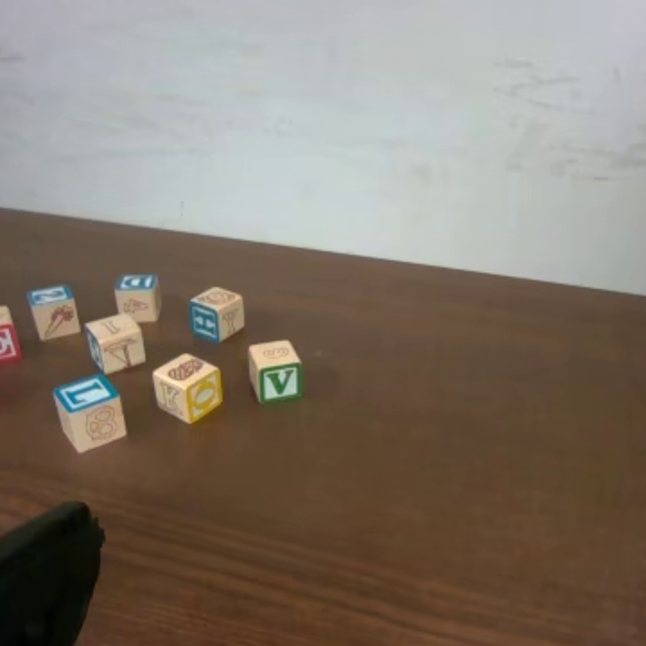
Is the width of the pale block at pixel (x=189, y=379) shorter than 100 millimetres? True or false? True.
Does the pale block at pixel (x=189, y=379) have to move left or right to be centred horizontally in the picture? Right.
